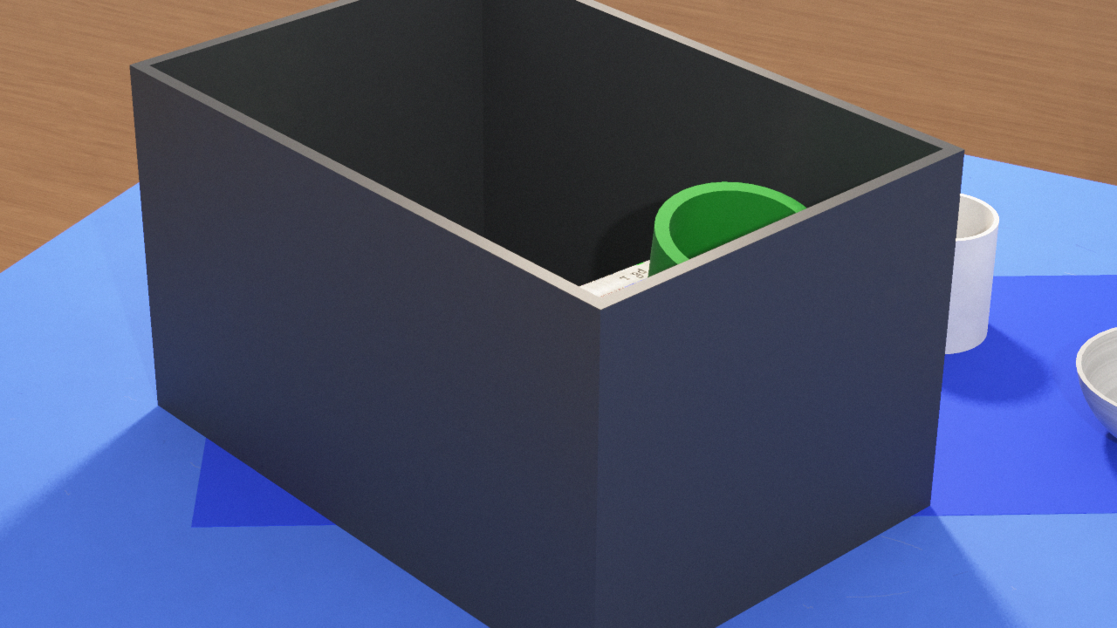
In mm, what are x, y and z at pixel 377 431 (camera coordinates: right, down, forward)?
(-95, 62, 1282)

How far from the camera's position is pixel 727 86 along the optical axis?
1.37 meters

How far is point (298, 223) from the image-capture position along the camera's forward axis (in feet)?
4.18

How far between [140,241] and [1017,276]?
1.930 feet

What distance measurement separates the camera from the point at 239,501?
1.37 metres

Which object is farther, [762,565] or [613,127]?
[613,127]

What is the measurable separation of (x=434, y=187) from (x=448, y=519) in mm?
338

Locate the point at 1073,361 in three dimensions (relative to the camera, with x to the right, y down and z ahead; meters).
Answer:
(0.320, 0.030, 1.512)

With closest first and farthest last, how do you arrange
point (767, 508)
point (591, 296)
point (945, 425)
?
1. point (591, 296)
2. point (767, 508)
3. point (945, 425)

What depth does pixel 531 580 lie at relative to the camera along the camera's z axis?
4.001 feet

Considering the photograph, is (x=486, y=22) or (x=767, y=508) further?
(x=486, y=22)

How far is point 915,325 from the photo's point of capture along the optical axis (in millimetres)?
1290

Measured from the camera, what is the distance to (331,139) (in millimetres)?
1464

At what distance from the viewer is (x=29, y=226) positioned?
11.124ft

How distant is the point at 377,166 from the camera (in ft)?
4.92

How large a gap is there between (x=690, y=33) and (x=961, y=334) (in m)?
2.56

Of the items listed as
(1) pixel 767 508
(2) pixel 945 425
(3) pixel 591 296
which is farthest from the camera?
(2) pixel 945 425

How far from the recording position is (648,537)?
3.922 ft

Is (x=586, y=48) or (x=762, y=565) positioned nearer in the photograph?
(x=762, y=565)

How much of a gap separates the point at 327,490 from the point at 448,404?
0.481ft

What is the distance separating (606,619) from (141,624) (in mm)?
249

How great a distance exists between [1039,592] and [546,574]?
27.6 centimetres

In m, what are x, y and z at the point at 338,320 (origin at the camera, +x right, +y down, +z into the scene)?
(-0.115, 0.003, 1.276)
